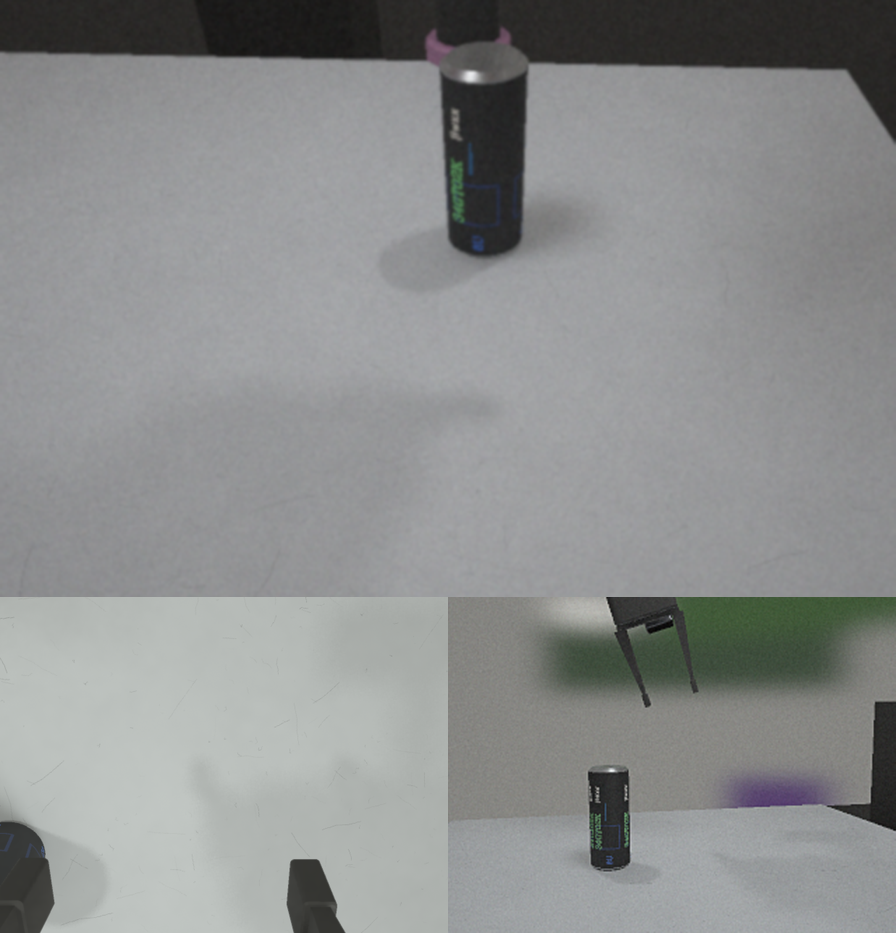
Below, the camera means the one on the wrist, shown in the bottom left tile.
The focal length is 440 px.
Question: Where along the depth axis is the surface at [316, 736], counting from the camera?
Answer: Estimated at 382mm.

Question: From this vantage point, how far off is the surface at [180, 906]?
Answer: The depth is 372mm.

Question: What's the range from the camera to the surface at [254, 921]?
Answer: Maybe 397mm.

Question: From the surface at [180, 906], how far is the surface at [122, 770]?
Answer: Roughly 126mm.

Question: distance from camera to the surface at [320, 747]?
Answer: 385mm, roughly.

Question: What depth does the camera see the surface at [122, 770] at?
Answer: Roughly 337mm from the viewpoint.

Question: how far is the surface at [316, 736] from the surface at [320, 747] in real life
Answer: 10mm

